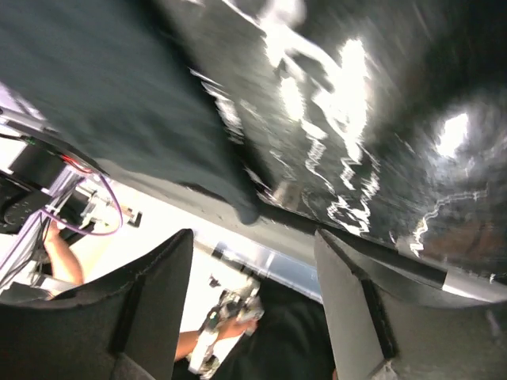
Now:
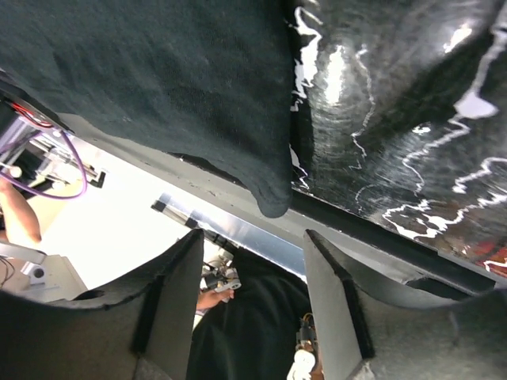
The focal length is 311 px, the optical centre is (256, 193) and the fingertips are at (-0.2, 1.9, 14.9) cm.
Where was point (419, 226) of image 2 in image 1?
[354, 222]
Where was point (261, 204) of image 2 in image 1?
[239, 215]
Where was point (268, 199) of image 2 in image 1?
[240, 209]
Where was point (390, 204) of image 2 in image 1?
[325, 204]
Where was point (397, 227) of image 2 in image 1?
[343, 225]
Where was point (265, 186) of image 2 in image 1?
[233, 197]
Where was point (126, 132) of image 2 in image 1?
[141, 169]
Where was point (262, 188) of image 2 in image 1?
[232, 199]
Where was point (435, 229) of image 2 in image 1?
[364, 223]
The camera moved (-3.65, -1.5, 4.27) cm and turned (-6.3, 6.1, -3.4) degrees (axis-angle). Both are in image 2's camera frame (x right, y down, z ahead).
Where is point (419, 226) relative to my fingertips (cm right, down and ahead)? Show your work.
Match in image 1: (354, 222)
Lens distortion: small
With the camera's turn undone = (354, 222) rotated by (6.3, -6.1, 3.4) degrees = (317, 192)
Disparity in x = 317 − 419 = -102 px
Pixels from centre = 317 − 256 = 61 px
Depth = (focal length × move right − pixels from centre × move ahead) / disparity = (311 × (-3.65) − 61 × 4.27) / (-102) = (-1135.15 − 260.47) / (-102) = -1395.62 / (-102) = 13.7 cm
Right of the camera = (x − centre x) × depth / focal length = (419 − 256) × 13.7 / 311 = 7.2 cm
Down from the camera = (y − centre y) × depth / focal length = (226 − 193) × 13.7 / 311 = 1.5 cm
From the fingertips = (right, down, depth) − fingertips = (7.2, 1.5, 13.7) − (-0.2, 1.9, 14.9) = (7.4, -0.4, -1.2) cm
Is that point where the fingertips would close? no
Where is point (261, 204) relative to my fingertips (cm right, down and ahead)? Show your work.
Match in image 1: (239, 215)
Lens distortion: small
With the camera's turn undone = (239, 215) rotated by (6.3, -6.1, 3.4) degrees = (205, 179)
Disparity in x = 205 − 261 = -56 px
Pixels from centre = 205 − 256 = -51 px
Depth = (focal length × move right − pixels from centre × move ahead) / disparity = (311 × (-3.65) − (-51) × 4.27) / (-56) = (-1135.15 − (-217.77)) / (-56) = -917.38 / (-56) = 16.4 cm
Right of the camera = (x − centre x) × depth / focal length = (261 − 256) × 16.4 / 311 = 0.3 cm
Down from the camera = (y − centre y) × depth / focal length = (204 − 193) × 16.4 / 311 = 0.6 cm
From the fingertips = (right, down, depth) − fingertips = (0.3, 0.6, 16.4) − (-0.2, 1.9, 14.9) = (0.5, -1.3, 1.5) cm
Is that point where the fingertips would close? no
